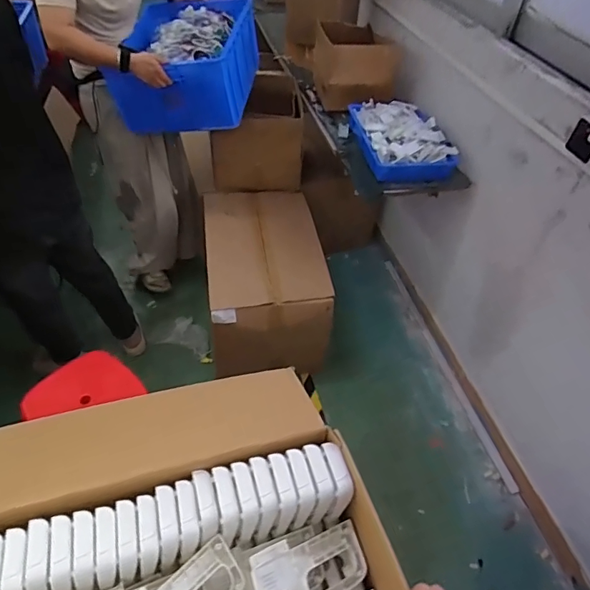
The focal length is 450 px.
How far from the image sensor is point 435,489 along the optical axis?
1.649 m

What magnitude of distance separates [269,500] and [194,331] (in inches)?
55.91

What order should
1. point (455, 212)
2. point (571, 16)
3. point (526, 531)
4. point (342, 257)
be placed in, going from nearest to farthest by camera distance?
point (571, 16)
point (526, 531)
point (455, 212)
point (342, 257)

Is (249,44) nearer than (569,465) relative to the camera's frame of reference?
No

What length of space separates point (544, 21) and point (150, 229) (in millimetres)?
1677

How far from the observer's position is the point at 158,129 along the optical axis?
5.281 ft

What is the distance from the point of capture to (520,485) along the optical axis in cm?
162.4

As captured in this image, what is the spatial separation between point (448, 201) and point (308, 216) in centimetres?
58.7

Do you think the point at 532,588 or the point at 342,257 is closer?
the point at 532,588

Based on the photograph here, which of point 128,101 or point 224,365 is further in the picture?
point 224,365

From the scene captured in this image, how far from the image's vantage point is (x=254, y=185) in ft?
6.764

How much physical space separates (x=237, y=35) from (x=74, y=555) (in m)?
1.570

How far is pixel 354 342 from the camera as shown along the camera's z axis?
6.698ft

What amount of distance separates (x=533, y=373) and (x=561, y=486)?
1.225 ft

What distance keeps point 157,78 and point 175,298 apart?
102.4 centimetres

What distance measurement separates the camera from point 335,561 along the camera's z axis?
770 mm

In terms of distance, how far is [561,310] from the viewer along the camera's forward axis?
1440mm

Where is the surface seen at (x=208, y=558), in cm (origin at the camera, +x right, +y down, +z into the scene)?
(-13.0, 39.4, 68.3)

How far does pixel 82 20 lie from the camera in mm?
1399

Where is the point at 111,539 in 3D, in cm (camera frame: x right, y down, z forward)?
(-27.2, 36.3, 67.7)

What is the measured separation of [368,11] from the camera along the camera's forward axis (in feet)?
7.499

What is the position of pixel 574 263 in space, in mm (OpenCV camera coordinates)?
(822, -93, 1332)

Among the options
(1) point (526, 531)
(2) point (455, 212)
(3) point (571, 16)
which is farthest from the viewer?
(2) point (455, 212)
